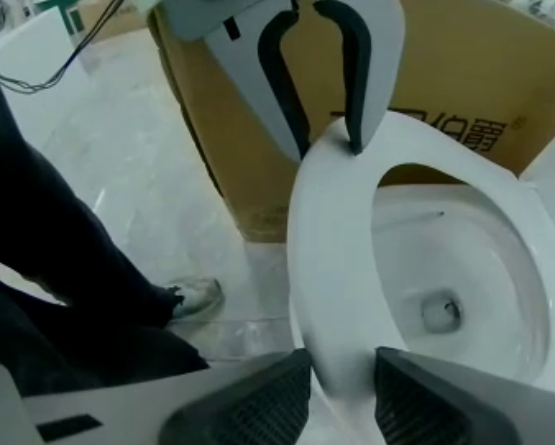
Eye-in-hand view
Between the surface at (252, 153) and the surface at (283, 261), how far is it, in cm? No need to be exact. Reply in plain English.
The estimated distance from the surface at (252, 153) to the surface at (283, 261) is 37 cm.

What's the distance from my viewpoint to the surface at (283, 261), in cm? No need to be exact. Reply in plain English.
Seen from the camera, the surface at (283, 261) lies at a depth of 71 cm.

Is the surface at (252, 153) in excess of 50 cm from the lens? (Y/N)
N

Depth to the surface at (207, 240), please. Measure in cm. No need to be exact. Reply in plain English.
The surface at (207, 240) appears at a camera distance of 78 cm.

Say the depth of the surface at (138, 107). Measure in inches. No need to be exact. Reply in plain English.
The distance between the lens and the surface at (138, 107) is 47 in.

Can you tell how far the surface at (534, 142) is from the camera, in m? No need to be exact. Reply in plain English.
The camera is separated from the surface at (534, 142) by 0.32 m.

